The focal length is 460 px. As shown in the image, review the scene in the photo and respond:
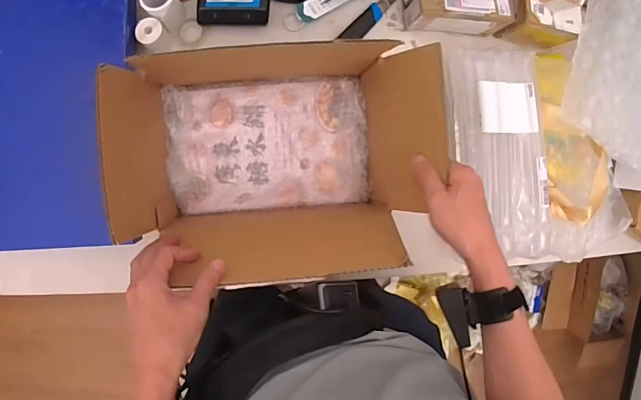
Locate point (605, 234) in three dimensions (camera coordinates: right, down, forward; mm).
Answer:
(515, 55, 710)

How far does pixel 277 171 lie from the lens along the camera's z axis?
67.8 cm

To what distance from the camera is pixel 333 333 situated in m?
0.46

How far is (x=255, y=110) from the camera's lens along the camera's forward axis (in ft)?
2.16

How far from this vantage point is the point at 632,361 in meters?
1.55

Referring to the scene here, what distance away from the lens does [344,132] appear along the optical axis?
0.67 m

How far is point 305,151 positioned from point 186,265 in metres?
0.27

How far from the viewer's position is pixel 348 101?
66.6 centimetres

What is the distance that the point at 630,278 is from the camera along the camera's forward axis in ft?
4.71

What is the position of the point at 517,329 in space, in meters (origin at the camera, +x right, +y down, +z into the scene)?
(0.198, 0.128, 0.416)

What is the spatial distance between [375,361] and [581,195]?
0.50 m

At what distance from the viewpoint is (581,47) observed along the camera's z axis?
0.56 meters

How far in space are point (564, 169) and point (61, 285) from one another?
87.1cm

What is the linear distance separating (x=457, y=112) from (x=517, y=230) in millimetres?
199

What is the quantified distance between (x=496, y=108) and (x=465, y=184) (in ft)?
0.72

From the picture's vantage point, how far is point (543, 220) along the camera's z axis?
64.4 centimetres

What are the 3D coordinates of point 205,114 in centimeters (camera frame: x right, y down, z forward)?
(-16.8, -12.7, 64.9)

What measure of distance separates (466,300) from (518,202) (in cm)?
25.7
